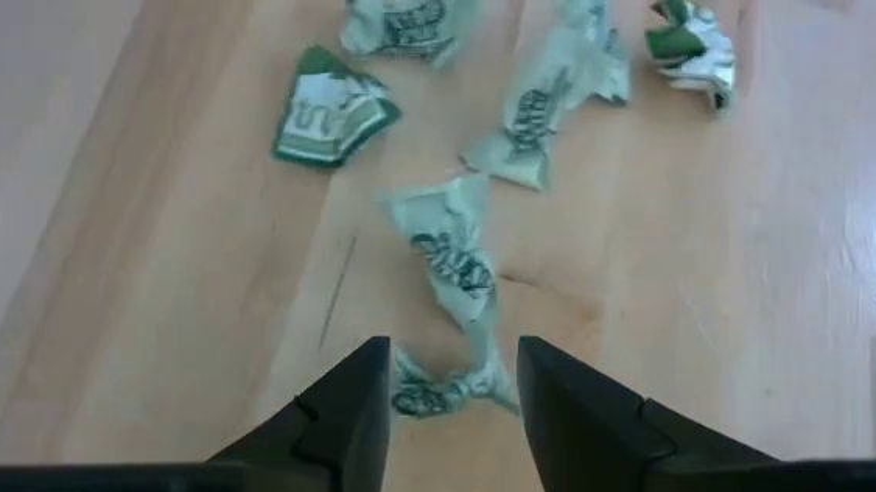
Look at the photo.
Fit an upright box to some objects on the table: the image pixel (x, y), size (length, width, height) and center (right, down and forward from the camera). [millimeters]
- light green candy wrapper: [333, 109], [34, 34, 19], [-29, -40, 151] mm

